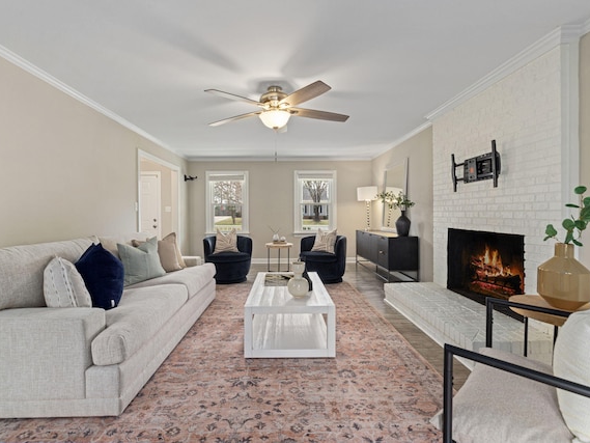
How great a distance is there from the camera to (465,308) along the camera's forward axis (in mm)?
3145

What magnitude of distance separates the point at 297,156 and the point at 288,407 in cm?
577

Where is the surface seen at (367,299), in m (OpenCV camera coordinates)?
(0.98, 1.06, 4.25)

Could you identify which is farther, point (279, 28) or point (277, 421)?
point (279, 28)

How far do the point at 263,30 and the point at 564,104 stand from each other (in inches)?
88.2

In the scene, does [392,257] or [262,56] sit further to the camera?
[392,257]

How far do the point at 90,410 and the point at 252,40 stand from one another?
103 inches

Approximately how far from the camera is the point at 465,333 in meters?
2.54

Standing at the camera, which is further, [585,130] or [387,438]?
[585,130]

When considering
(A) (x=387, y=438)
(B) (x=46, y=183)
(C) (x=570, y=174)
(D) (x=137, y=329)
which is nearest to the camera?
(A) (x=387, y=438)

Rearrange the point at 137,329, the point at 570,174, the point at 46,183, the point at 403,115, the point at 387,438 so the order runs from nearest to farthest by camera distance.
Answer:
the point at 387,438, the point at 137,329, the point at 570,174, the point at 46,183, the point at 403,115

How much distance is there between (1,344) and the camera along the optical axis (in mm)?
1696

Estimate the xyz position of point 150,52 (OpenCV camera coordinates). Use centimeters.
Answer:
(-115, -134, 243)

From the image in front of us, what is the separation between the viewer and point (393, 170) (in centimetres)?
602

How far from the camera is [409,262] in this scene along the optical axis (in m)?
4.95

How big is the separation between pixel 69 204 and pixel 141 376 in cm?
210

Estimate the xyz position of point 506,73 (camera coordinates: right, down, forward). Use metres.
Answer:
(1.88, -1.32, 2.81)

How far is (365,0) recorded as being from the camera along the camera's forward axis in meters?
1.87

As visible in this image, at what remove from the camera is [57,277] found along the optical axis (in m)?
1.98

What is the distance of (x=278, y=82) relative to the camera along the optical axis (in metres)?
3.03

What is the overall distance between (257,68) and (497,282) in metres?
3.12

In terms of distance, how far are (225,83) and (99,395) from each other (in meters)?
2.72

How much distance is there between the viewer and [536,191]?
2560 mm
